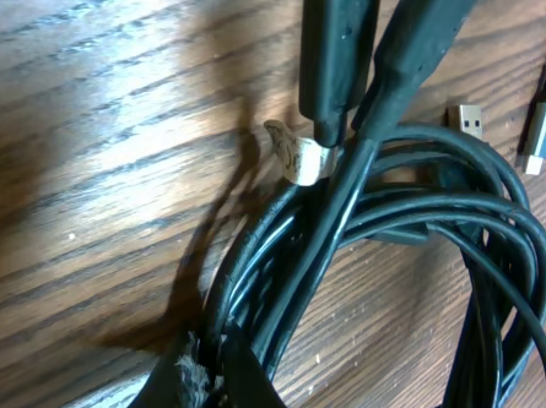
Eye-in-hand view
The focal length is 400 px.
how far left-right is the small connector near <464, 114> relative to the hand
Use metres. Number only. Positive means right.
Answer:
0.082
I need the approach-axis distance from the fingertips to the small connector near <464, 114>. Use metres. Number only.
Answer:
0.057
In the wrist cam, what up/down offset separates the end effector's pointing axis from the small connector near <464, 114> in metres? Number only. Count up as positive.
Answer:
0.040
